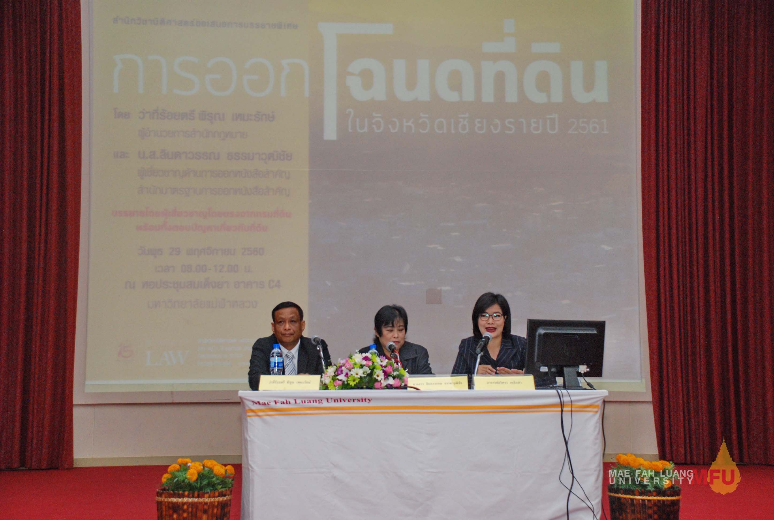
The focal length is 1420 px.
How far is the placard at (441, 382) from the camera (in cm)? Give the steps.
Edges: (407, 382), (468, 382)
True span parallel to the image plane ≈ 30.7 cm
Span in the image = 468 - 407 = 61 px
Depth = focal length · true span / span in the image = 1420 · 30.7 / 61 = 714.7 cm
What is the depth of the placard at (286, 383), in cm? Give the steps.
Edges: (259, 382), (319, 382)
True span parallel to the image plane ≈ 30.8 cm
Span in the image = 319 - 259 = 60 px
Depth = focal length · true span / span in the image = 1420 · 30.8 / 60 = 728.9 cm
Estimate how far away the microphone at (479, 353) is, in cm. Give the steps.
Edges: (492, 335), (472, 389)
True span parallel to the image plane ≈ 29.9 cm
Span in the image = √((492 - 472)² + (389 - 335)²) = 58 px
Depth = focal length · true span / span in the image = 1420 · 29.9 / 58 = 732.0 cm
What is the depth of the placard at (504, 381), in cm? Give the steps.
Edges: (474, 382), (534, 382)
True span parallel to the image plane ≈ 30.8 cm
Span in the image = 534 - 474 = 60 px
Depth = focal length · true span / span in the image = 1420 · 30.8 / 60 = 728.9 cm
